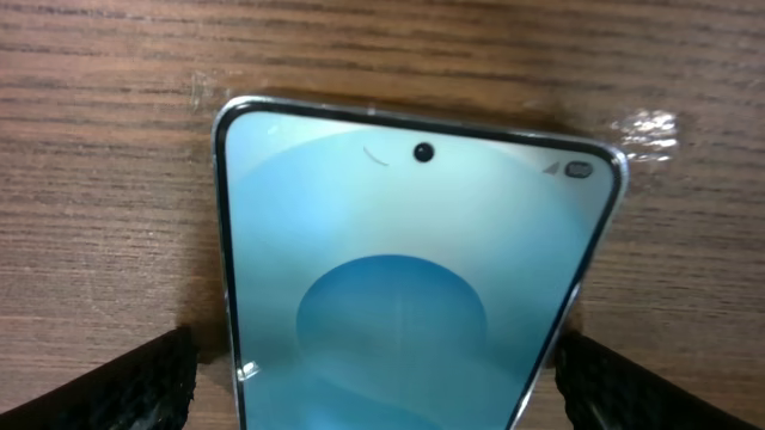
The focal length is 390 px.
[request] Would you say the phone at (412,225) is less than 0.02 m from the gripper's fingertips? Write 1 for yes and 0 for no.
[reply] 0
